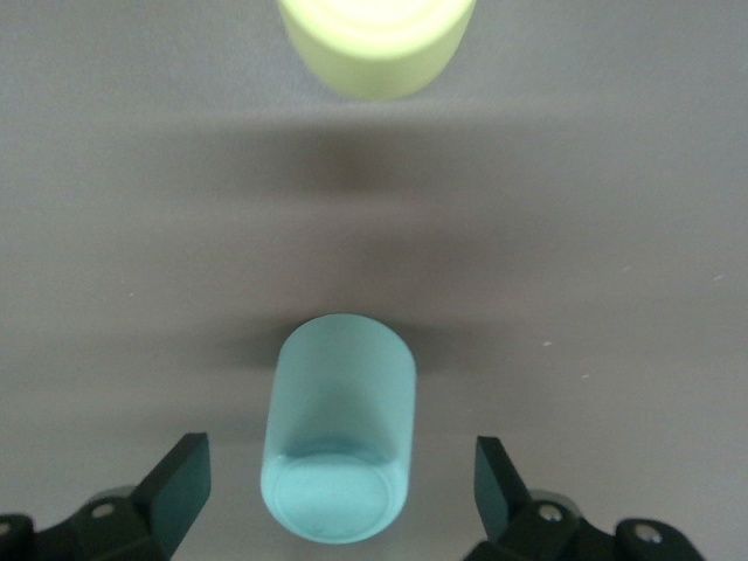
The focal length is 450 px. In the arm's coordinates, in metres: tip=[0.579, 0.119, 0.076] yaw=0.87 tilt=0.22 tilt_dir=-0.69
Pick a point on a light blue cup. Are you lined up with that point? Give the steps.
Light blue cup: pixel (339, 438)
Going straight down, the gripper lands at: (347, 446)
Gap right in the picture ≈ -0.003 m
Gap up in the picture ≈ 0.003 m
Picture right, in the arm's axes = (cos(yaw), sin(yaw)) = (cos(0.87), sin(0.87)) = (0.645, 0.764)
Picture up, in the arm's axes = (-sin(yaw), cos(yaw)) = (-0.764, 0.645)
Move = gap right × picture right + gap up × picture up = -0.003 × (0.645, 0.764) + 0.003 × (-0.764, 0.645) = (-0.004, 0.000) m
Target = tip + move = (0.579, 0.119) + (-0.004, 0.000) = (0.575, 0.119) m
Length of the move = √((-0.004)² + 0.000²) = 0.004 m
Lined up (within 0.02 m)? 0.004 < 0.02, so yes
